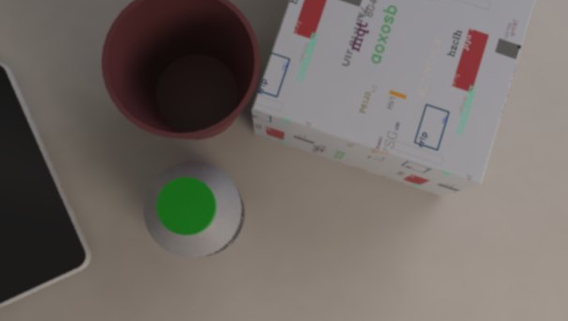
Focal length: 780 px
How far back from the spot at (288,98) is the spot at (280,0) along the optical axis, in inches?
Answer: about 4 inches
Which is nearest the camera out of the cup at pixel (181,62) and the spot at (219,196)?
Answer: the spot at (219,196)
I want to know how far the spot at (6,190) is from the camera. In inches, please.
Answer: about 20 inches
camera to the spot at (238,186) distance pls
In inches, please.
Answer: about 20 inches
Quick one: depth of the spot at (153,113), in inches?
Answer: about 19 inches
What's the camera depth reading for the spot at (219,38), in inches?
Answer: about 19 inches
